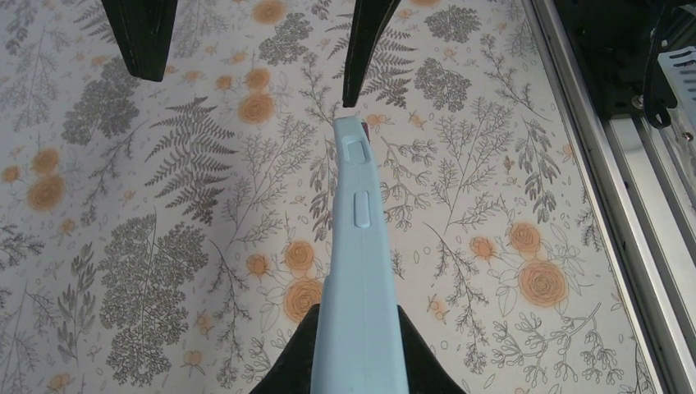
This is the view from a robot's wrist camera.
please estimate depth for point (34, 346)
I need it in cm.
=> 31.4
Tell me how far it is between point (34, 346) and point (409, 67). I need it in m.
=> 0.452
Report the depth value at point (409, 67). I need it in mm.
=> 396
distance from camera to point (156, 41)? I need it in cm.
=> 15.8
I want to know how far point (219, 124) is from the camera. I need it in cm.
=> 38.8
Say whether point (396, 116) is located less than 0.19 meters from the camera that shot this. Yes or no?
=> no
